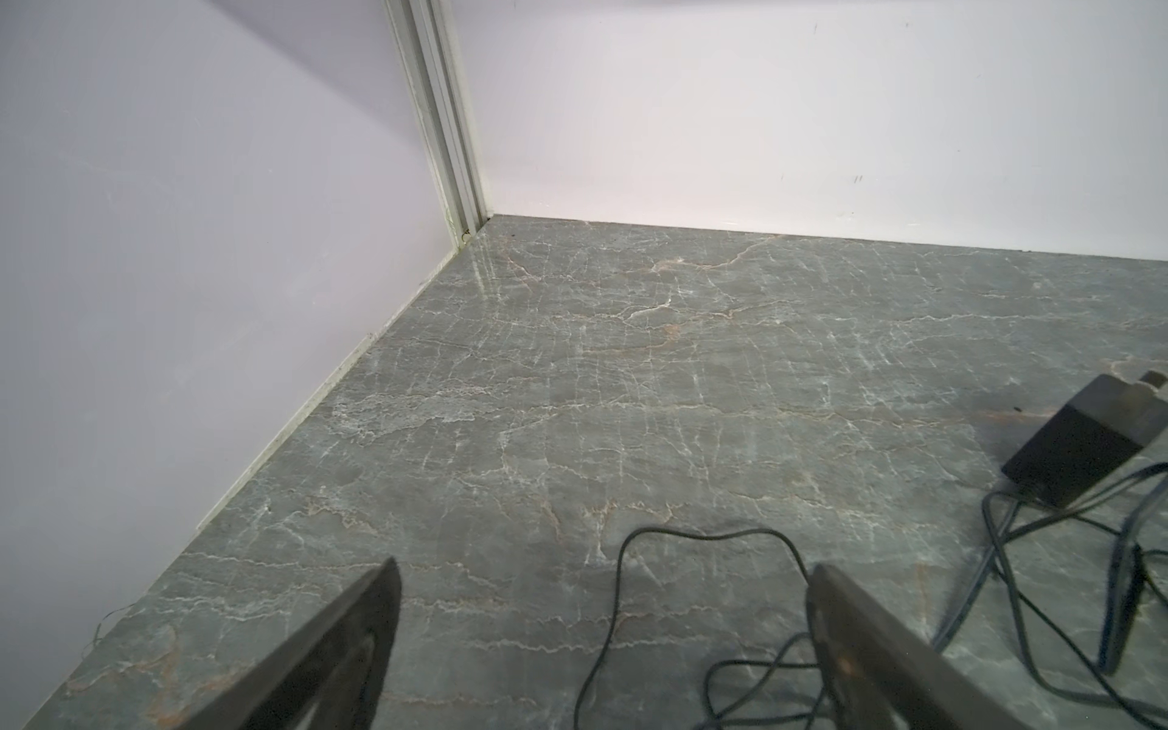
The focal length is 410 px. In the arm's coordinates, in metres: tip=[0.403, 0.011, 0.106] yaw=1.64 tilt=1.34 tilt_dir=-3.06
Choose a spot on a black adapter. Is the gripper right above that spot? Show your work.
Black adapter: pixel (1052, 475)
Going straight down, the gripper lands at: (600, 708)
Offset right in the image ≈ 0.214 m
Offset up in the image ≈ 0.072 m
Image right, in the arm's axes = (cos(yaw), sin(yaw)) = (cos(1.64), sin(1.64)) = (-0.069, 0.998)
Image up, in the arm's axes = (-sin(yaw), cos(yaw)) = (-0.998, -0.069)
Move = offset right × image right + offset up × image up = 0.214 × (-0.069, 0.998) + 0.072 × (-0.998, -0.069) = (-0.087, 0.209) m
New position = tip + move = (0.403, 0.011) + (-0.087, 0.209) = (0.316, 0.220) m
Length of the move = √((-0.087)² + 0.209²) = 0.226 m
Lined up (within 0.02 m)? 0.226 ≥ 0.02, so no
